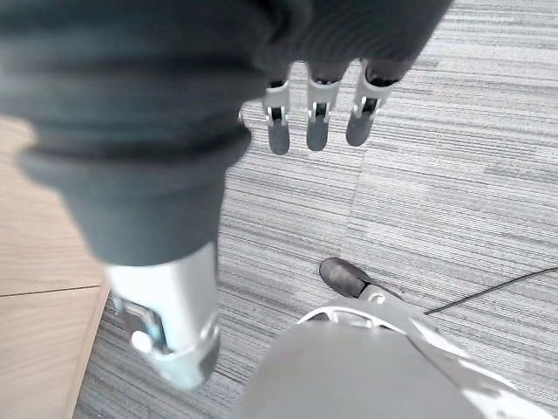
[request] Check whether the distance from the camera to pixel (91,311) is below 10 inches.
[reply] no
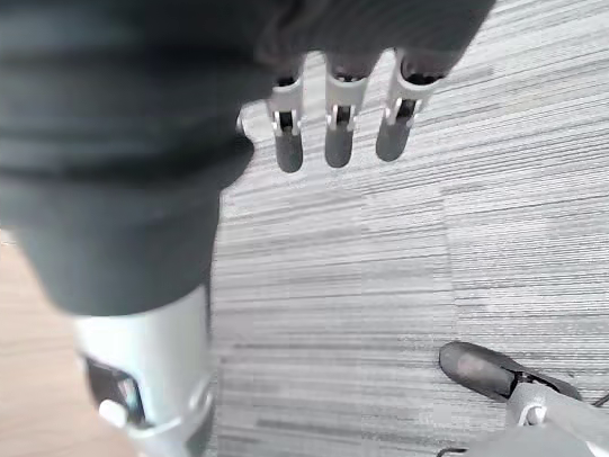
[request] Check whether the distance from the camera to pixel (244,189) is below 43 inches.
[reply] yes
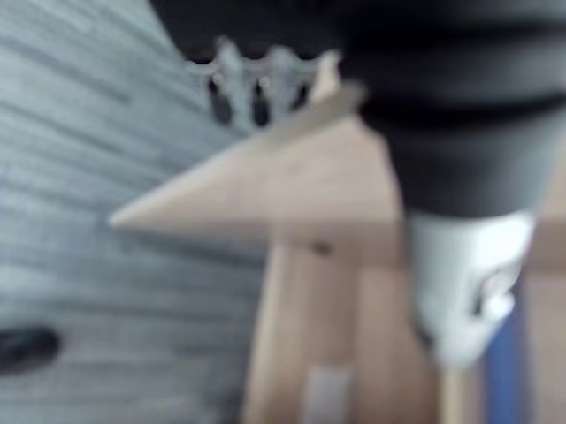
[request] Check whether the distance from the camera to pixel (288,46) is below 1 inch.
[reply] no
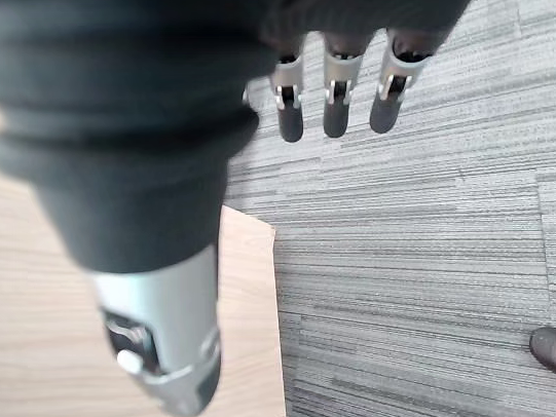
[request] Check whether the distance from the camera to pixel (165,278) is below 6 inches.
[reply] yes
